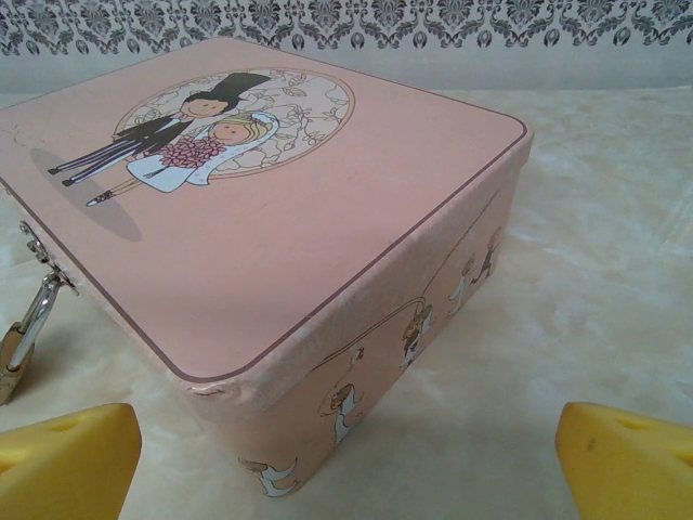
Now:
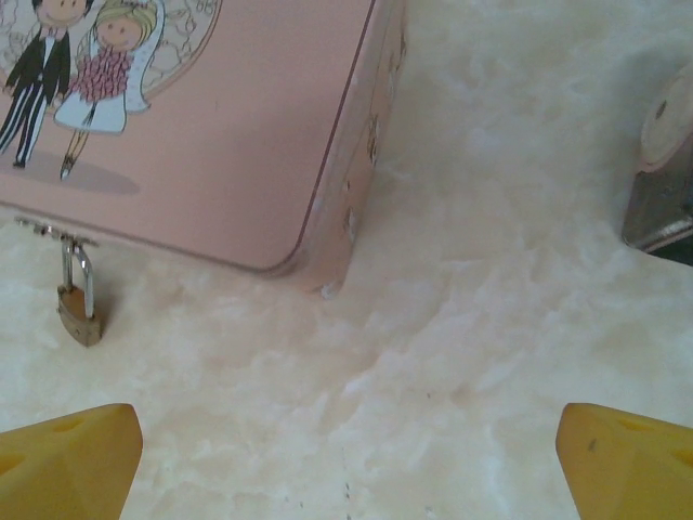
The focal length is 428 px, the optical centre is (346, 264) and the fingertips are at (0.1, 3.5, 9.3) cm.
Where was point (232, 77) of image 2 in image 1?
[295, 190]
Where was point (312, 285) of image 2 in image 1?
[248, 453]
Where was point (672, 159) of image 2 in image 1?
out of view
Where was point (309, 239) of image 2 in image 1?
[264, 368]
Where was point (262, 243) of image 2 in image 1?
[208, 345]
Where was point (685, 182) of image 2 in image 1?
out of view
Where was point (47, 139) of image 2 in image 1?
[106, 175]
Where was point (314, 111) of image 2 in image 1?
[353, 246]
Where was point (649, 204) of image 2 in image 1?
out of view
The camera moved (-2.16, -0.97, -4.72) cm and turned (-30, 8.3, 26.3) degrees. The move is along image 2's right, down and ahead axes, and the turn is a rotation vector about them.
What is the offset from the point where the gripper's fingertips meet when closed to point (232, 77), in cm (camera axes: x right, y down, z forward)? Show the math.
Same point in image 1: (295, 190)
Lens distortion: small
Corrected for the turn = (295, 190) rotated by (30, -8.3, -26.3) degrees = (112, -30)
Shift in x = 112 - 232 = -120 px
Pixels from centre = 112 - 346 = -234 px
Depth = (focal length * move right - pixels from centre * move ahead) / shift = (428 * (-2.16) - (-234) * (-4.72)) / (-120) = (-924.48 - 1104.48) / (-120) = -2028.96 / (-120) = 16.9 cm
Right of the camera = (x - centre x) * depth / focal length = (232 - 346) * 16.9 / 428 = -4.5 cm
Down from the camera = (y - centre y) * depth / focal length = (77 - 264) * 16.9 / 428 = -7.4 cm
Offset = (right, down, depth) - fingertips = (-4.5, -7.4, 16.9) - (0.1, 3.5, 9.3) = (-4.6, -10.9, 7.6) cm
Would the fingertips close on that exact spot? no
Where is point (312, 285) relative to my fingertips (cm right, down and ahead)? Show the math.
Same point in image 1: (248, 453)
Lens distortion: small
Corrected for the turn = (248, 453) rotated by (30, -8.3, -26.3) degrees = (234, 262)
Shift in x = 234 - 312 = -78 px
Pixels from centre = 234 - 346 = -112 px
Depth = (focal length * move right - pixels from centre * move ahead) / shift = (428 * (-2.16) - (-112) * (-4.72)) / (-78) = (-924.48 - 528.64) / (-78) = -1453.12 / (-78) = 18.6 cm
Right of the camera = (x - centre x) * depth / focal length = (312 - 346) * 18.6 / 428 = -1.5 cm
Down from the camera = (y - centre y) * depth / focal length = (285 - 264) * 18.6 / 428 = 0.9 cm
Offset = (right, down, depth) - fingertips = (-1.5, 0.9, 18.6) - (0.1, 3.5, 9.3) = (-1.6, -2.6, 9.3) cm
Would the fingertips close on that exact spot? no
